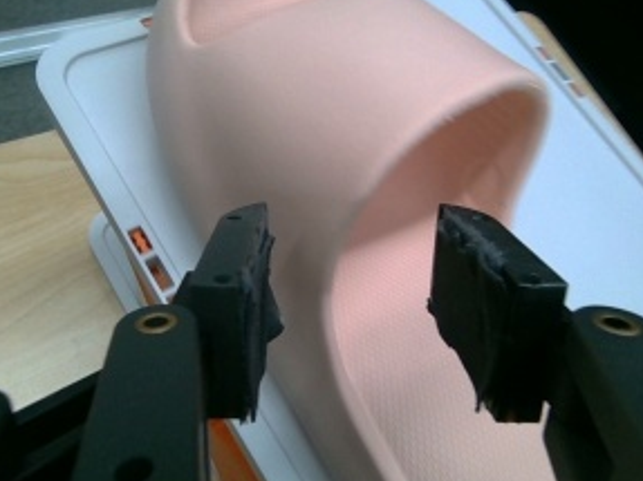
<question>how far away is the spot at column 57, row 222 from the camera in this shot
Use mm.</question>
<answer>322 millimeters</answer>
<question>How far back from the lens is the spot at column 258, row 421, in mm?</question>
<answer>153 millimeters</answer>
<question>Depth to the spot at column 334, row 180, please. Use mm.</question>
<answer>115 millimeters</answer>
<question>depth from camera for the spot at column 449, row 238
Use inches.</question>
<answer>4.0 inches</answer>
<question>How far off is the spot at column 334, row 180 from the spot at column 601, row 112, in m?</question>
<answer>0.211 meters</answer>
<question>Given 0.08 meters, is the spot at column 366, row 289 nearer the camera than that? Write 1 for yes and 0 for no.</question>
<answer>0</answer>
